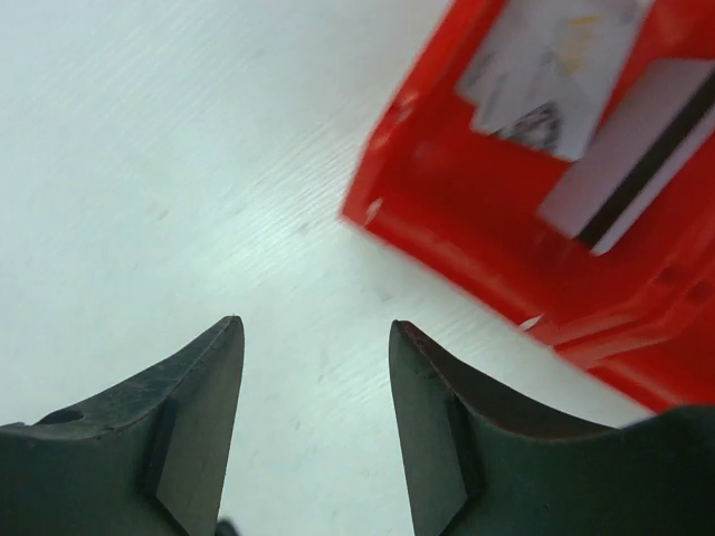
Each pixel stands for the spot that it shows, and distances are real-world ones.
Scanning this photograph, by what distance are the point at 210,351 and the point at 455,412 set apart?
0.056 m

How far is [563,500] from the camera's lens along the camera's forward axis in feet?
0.169

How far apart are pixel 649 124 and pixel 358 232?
0.141 meters

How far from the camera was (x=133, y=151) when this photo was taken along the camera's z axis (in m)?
0.273

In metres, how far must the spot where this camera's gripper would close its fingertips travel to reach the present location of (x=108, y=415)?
0.082

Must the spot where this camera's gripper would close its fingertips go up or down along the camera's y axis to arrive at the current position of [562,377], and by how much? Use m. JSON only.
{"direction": "down", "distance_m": 0.042}

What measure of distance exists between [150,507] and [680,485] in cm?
6.4

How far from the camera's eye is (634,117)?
22.0cm

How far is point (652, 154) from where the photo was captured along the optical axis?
0.664 feet

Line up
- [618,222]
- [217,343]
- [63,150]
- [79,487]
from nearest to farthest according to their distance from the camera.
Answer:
[79,487], [217,343], [618,222], [63,150]

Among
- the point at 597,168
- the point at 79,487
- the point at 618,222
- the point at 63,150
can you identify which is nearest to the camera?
the point at 79,487

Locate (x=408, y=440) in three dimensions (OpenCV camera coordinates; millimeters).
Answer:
(12, 41, 117)

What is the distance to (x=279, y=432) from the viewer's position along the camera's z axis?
304mm

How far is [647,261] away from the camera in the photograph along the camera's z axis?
18.5 centimetres

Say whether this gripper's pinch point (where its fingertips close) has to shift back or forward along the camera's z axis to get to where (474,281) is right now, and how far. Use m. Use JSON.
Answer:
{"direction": "forward", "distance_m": 0.080}

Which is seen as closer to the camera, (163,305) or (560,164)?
(560,164)

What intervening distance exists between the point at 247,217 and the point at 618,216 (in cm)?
18.3

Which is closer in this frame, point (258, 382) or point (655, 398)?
point (655, 398)

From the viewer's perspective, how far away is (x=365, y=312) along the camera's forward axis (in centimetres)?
27.7

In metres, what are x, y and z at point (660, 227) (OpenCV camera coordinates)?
(0.112, -0.015, 0.186)

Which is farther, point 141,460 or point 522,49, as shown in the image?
point 522,49

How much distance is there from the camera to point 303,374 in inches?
11.50

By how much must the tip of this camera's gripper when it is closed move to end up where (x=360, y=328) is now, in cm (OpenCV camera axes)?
(1.5, 1.7, 13.1)

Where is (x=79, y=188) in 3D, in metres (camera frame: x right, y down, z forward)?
(-0.170, -0.049, 0.283)

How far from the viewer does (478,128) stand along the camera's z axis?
0.799 feet

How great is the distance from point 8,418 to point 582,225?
0.392 metres

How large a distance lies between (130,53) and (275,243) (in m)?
0.134
